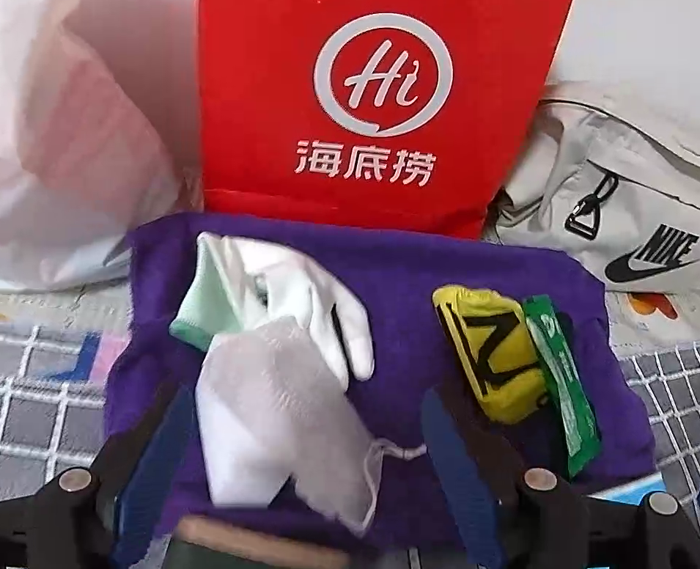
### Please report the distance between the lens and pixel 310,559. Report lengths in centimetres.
16.4 cm, roughly.

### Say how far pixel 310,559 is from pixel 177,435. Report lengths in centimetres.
I'd say 10.7 cm.

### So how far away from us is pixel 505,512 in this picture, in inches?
The depth is 2.8 in.

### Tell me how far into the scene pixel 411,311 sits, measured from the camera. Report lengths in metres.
Looks like 0.333 m.

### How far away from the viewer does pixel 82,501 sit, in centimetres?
Approximately 6.4 cm.

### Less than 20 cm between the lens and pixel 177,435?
yep

